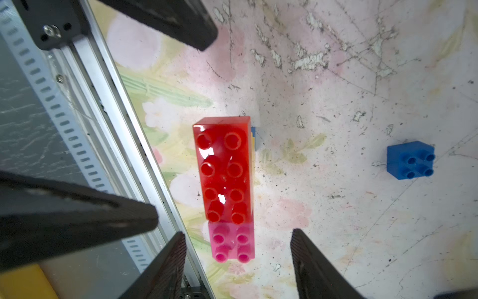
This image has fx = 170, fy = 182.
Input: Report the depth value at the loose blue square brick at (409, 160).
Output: 17.9 centimetres
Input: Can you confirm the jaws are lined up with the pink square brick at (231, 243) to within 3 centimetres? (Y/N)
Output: Y
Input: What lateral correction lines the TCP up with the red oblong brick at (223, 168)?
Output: left: 0.9 centimetres
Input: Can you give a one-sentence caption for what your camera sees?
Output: Black gripper fingers hover around red and pink toy bricks on a worn floral surface, with a blue brick off to the right.
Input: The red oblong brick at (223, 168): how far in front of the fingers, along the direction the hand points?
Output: 2.0 centimetres
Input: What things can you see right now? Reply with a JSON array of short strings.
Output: ["red toy brick", "pink toy brick", "blue toy brick", "black gripper fingers", "worn floral-patterned surface", "metal rail with holes"]
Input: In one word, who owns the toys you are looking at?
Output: Unknown
